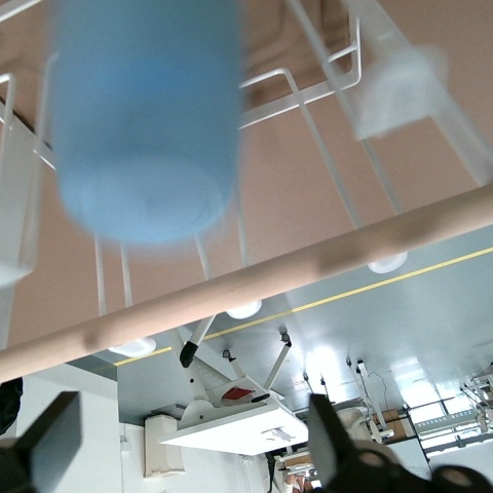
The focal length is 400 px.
(1) Estimate how far the light-blue cup sits to the left or right of the gripper tips. (in cm) Answer in JSON. Use signs: + is right.
Solution: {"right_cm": -1.3}
